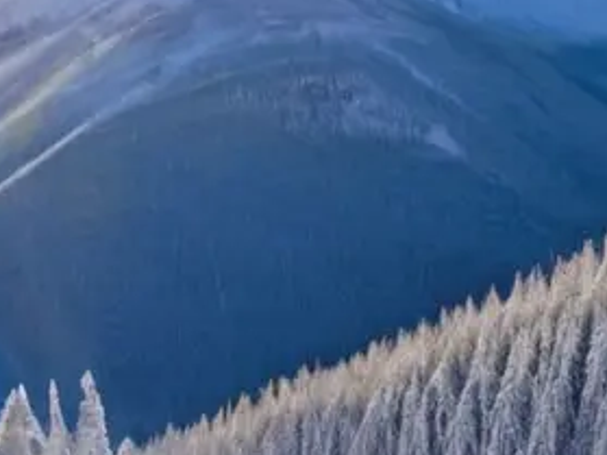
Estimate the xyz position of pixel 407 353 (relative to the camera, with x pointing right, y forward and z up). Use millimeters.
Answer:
(7823, 79707, -9344)

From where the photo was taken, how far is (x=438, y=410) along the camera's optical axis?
242 feet

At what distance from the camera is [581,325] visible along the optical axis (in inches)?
2747

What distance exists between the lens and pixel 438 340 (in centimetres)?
7919

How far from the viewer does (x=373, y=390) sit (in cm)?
7998

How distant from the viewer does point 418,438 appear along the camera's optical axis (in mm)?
73466

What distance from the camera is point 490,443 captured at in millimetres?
69731

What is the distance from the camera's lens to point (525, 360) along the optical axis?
70.2m

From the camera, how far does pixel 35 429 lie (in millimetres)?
52523

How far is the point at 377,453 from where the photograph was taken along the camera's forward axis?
77845 mm
